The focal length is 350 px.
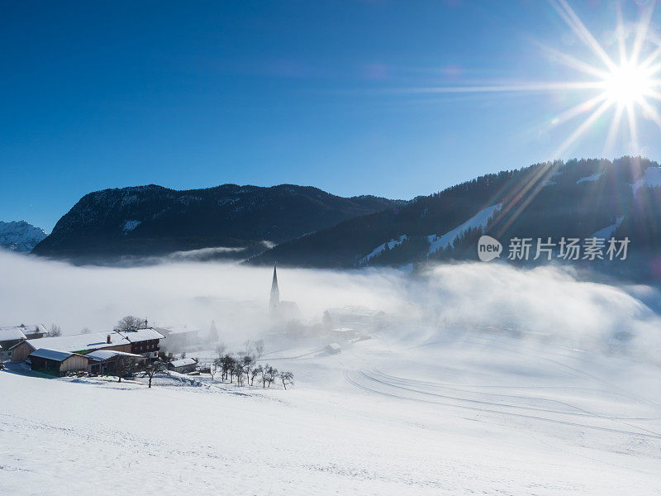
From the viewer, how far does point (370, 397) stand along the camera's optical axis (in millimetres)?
48594

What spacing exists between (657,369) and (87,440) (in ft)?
299

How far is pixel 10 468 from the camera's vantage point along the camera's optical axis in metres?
10.9

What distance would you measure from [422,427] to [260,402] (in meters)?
16.0

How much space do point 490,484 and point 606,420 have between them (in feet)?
126

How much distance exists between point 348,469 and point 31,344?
184 ft

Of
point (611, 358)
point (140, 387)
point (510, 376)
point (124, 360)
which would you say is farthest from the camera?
point (611, 358)

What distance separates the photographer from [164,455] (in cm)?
1460

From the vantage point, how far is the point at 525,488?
48.8 ft

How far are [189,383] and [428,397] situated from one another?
32.5 m

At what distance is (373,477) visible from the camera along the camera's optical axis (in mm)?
14641

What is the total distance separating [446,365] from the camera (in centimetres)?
6750

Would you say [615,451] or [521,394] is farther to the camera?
[521,394]

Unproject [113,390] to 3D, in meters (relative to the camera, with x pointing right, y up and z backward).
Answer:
(-20.90, -13.73, -34.09)

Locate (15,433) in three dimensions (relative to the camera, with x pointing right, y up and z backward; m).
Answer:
(-14.03, -8.26, -15.75)

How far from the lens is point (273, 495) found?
11.1 m

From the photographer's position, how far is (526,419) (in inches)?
1609

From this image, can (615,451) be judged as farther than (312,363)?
No

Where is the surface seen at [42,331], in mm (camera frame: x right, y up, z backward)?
(-59092, -17210, -72625)

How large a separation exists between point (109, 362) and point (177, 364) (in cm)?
903

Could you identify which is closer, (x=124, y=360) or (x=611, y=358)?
(x=124, y=360)

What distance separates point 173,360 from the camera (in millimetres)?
58438

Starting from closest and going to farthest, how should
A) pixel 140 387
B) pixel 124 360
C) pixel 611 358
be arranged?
pixel 140 387, pixel 124 360, pixel 611 358
